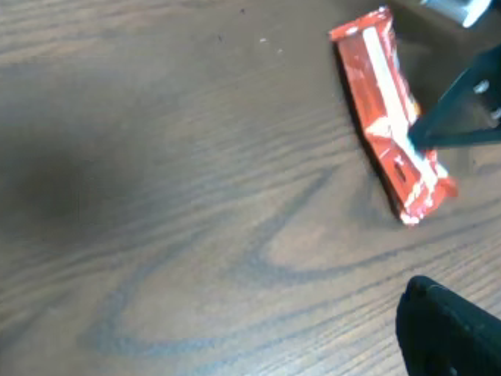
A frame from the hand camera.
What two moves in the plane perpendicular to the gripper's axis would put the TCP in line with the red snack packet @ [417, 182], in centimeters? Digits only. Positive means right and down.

17.0, 12.0

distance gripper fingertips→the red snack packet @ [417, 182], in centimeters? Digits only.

31.6

